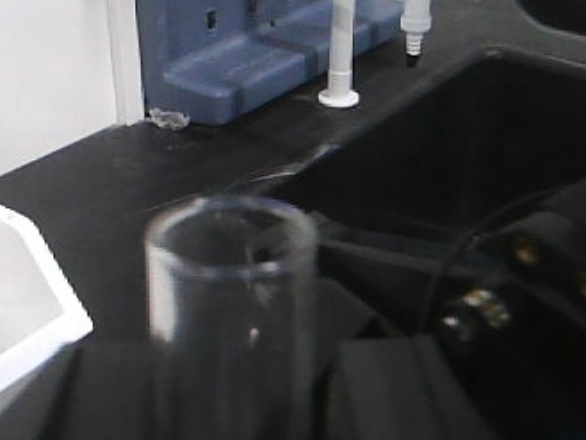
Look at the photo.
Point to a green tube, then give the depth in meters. Not in the image
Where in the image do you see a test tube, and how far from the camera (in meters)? (x=234, y=391), 0.097 meters
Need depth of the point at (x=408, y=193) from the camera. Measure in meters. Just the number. 1.008
